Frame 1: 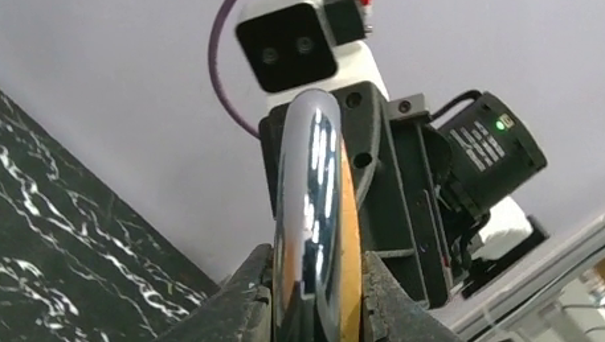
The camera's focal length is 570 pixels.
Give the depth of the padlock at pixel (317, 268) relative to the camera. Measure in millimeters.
Approx. 107 mm
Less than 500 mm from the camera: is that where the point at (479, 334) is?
No
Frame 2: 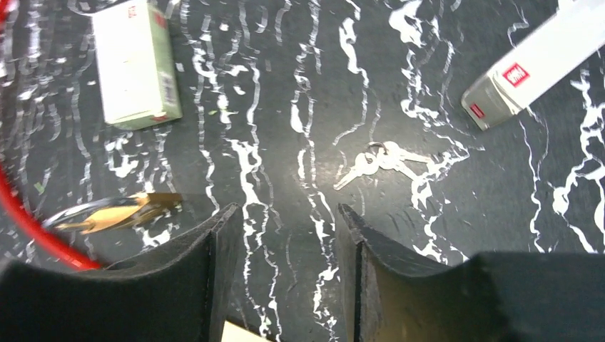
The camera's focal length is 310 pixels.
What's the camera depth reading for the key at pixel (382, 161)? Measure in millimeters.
Approx. 266 mm
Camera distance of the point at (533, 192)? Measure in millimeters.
Approx. 247 mm
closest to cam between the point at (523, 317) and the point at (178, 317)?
The point at (523, 317)
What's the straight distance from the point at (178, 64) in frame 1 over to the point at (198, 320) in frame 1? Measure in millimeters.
Approx. 698 mm
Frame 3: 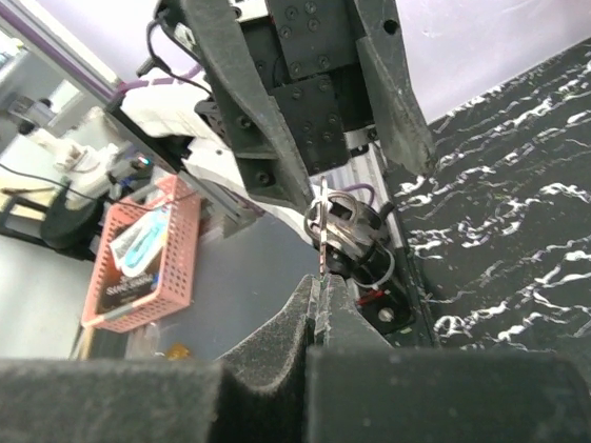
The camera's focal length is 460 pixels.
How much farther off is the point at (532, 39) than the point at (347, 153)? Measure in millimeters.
Approx. 471 mm
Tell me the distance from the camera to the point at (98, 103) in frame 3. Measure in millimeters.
Approx. 752 mm
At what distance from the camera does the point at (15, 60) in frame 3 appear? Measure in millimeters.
Approx. 813 mm
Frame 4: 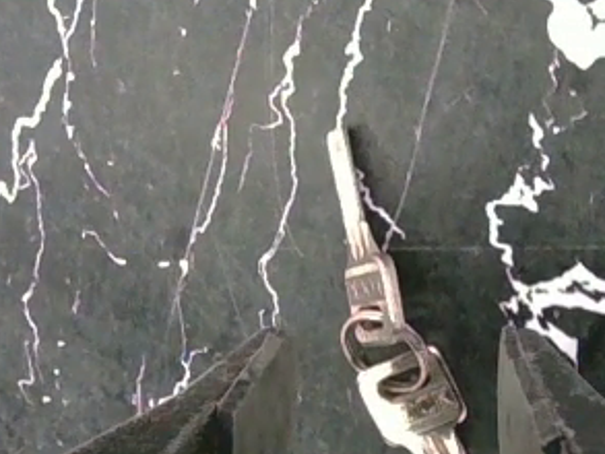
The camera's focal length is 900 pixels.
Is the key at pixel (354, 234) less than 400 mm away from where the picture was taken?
Yes
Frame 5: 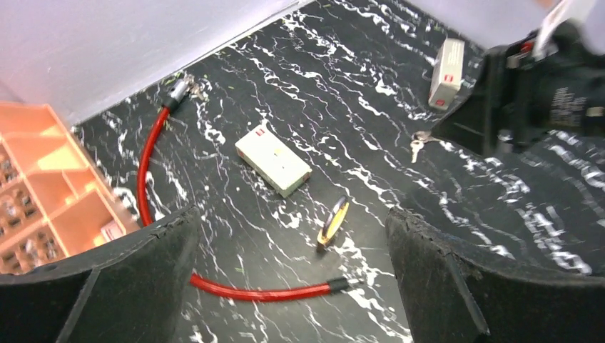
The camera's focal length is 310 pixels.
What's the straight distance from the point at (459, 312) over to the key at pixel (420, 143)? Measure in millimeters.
Approx. 469 mm
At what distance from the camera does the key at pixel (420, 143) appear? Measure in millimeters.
Approx. 511 mm
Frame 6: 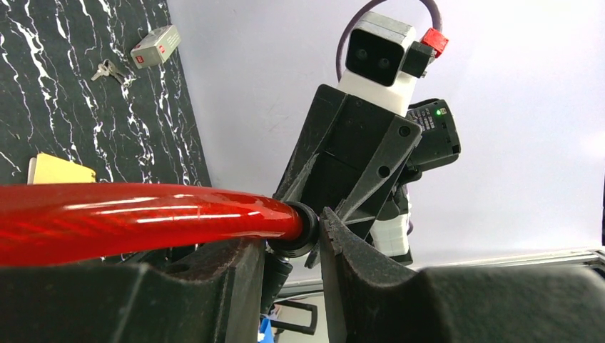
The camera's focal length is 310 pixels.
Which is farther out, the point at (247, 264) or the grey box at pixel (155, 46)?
The grey box at pixel (155, 46)
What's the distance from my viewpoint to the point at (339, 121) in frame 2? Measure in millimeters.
Approx. 278 mm
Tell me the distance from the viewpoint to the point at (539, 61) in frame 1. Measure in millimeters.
Approx. 708 mm
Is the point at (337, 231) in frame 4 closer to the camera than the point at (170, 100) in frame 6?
Yes
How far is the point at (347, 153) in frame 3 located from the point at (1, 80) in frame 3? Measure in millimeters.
Approx. 768 mm
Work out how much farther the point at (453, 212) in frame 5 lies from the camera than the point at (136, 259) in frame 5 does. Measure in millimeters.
Approx. 365 mm
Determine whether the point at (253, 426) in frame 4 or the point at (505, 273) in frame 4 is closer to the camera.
The point at (253, 426) in frame 4
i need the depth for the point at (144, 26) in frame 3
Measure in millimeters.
Approx. 699 mm
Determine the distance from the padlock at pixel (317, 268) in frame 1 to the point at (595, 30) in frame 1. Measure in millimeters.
Approx. 709 mm
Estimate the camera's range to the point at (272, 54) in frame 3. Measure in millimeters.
Approx. 238 mm
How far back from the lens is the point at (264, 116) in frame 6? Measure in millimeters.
Approx. 788 mm
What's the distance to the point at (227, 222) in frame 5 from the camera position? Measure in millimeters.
Approx. 451 mm
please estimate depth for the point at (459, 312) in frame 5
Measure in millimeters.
Approx. 81 mm
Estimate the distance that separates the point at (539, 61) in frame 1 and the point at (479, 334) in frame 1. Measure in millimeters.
Approx. 389 mm
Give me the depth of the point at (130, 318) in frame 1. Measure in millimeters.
Approx. 638 mm
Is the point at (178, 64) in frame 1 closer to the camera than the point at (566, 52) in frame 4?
No
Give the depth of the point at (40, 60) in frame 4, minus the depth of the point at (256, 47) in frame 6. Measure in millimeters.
-551 mm
